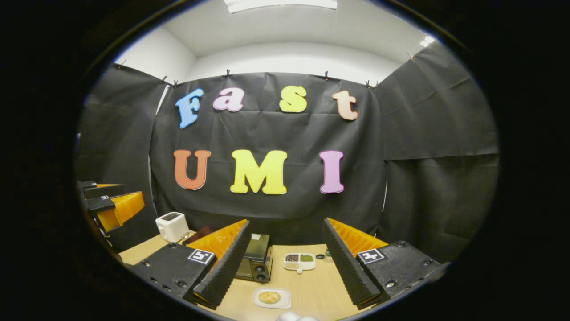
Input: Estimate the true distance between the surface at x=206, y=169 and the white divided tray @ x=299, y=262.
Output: approx. 83.5 cm
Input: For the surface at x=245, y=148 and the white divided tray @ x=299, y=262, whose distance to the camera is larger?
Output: the surface at x=245, y=148
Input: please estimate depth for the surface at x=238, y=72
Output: approx. 89.4 cm
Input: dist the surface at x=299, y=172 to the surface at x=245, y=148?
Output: approx. 38.3 cm
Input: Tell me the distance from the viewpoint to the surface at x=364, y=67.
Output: approx. 99.1 cm
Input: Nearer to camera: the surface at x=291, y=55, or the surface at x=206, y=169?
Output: the surface at x=206, y=169
